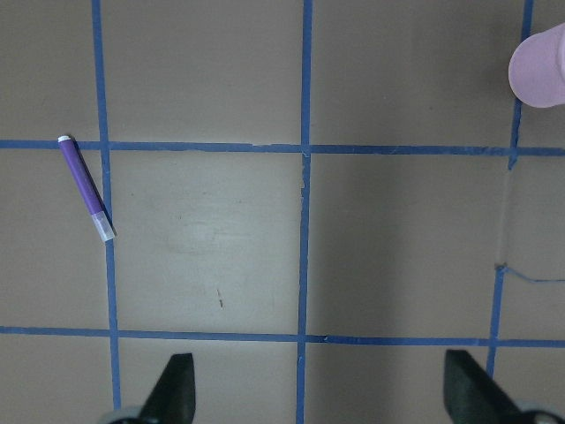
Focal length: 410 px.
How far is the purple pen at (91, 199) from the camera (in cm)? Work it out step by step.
Physical span ≈ 13.3 cm
Endpoints: (63, 136), (109, 238)
Apparent span = √((109 − 63)² + (238 − 136)²) = 112 px
Depth = focal length × physical span / apparent span = 410 × 13.3 / 112 = 48.7 cm
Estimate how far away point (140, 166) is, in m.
0.497
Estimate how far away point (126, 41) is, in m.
0.474
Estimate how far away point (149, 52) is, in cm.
47.5
